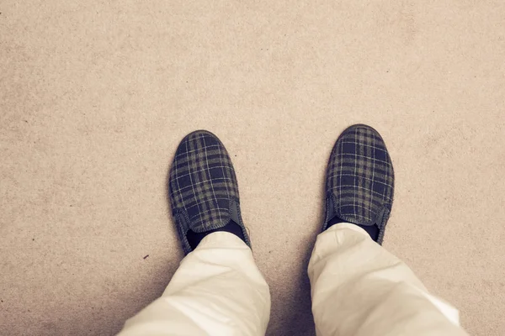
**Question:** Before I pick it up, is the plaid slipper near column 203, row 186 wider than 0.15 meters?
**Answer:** nope

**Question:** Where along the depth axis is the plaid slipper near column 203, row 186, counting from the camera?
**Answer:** 0.80 meters

